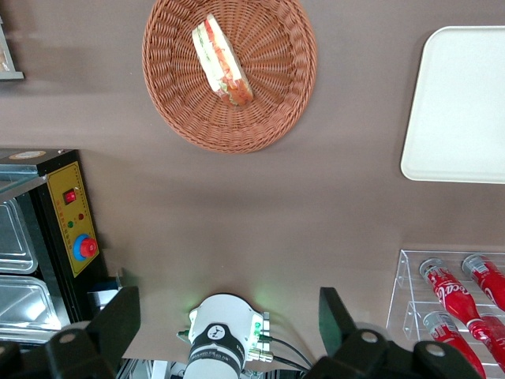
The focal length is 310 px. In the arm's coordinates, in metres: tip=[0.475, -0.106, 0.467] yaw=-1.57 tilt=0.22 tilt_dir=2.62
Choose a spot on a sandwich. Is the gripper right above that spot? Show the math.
Sandwich: pixel (218, 59)
Going straight down, the gripper lands at: (272, 142)
Error right in the image ≈ -0.081 m
Error up in the image ≈ 0.135 m
Image right, in the arm's axes = (cos(yaw), sin(yaw)) = (cos(-1.57), sin(-1.57)) = (0.001, -1.000)
Image up, in the arm's axes = (-sin(yaw), cos(yaw)) = (1.000, 0.001)
Move = error right × image right + error up × image up = -0.081 × (0.001, -1.000) + 0.135 × (1.000, 0.001) = (0.135, 0.081) m
New position = tip + move = (0.475, -0.106) + (0.135, 0.081) = (0.610, -0.025) m
Length of the move = √(0.135² + 0.081²) = 0.157 m
Lined up (within 0.02 m)? 0.157 ≥ 0.02, so no
